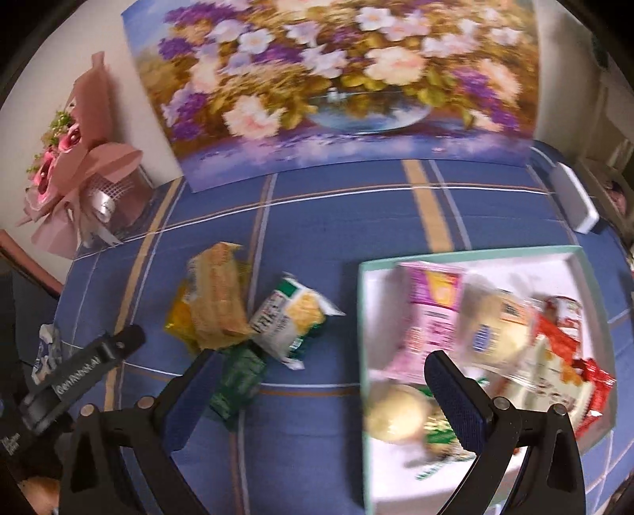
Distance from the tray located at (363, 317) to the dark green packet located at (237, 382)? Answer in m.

0.119

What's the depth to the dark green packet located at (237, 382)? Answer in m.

0.185

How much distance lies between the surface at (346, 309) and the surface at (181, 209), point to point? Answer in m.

0.334

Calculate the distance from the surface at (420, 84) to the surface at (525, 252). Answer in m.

0.241

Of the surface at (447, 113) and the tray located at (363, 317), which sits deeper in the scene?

surface at (447, 113)

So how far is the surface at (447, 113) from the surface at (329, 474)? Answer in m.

0.436

